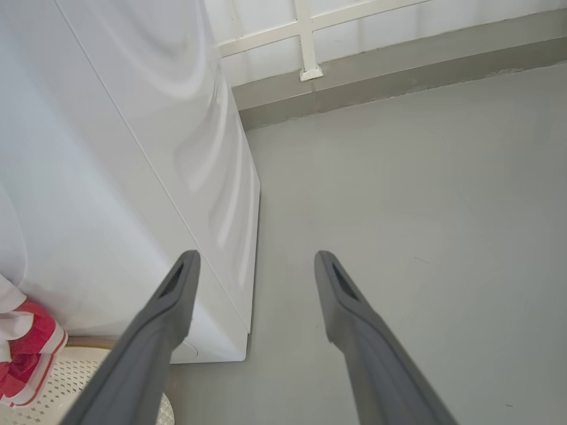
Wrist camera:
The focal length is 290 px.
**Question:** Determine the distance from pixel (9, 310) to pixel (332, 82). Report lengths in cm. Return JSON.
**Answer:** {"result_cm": 96.6}

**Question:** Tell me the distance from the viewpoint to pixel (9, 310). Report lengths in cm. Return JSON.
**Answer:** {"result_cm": 25.0}

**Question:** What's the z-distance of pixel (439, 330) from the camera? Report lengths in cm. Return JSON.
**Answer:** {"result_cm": 40.5}

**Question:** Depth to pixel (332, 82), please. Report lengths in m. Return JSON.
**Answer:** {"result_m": 0.959}

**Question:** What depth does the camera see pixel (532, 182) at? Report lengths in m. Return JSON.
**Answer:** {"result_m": 0.577}

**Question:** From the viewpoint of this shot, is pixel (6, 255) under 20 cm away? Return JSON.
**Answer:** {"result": false}

